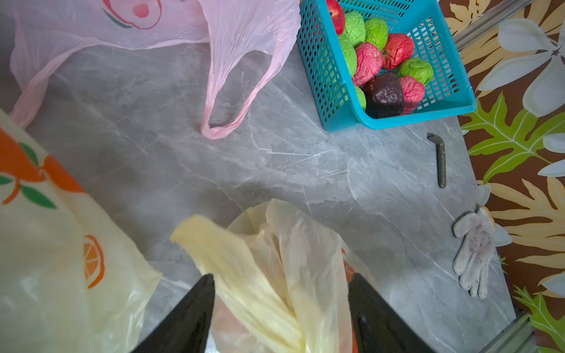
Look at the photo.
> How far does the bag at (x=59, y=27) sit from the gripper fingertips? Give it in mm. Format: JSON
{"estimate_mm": 332}
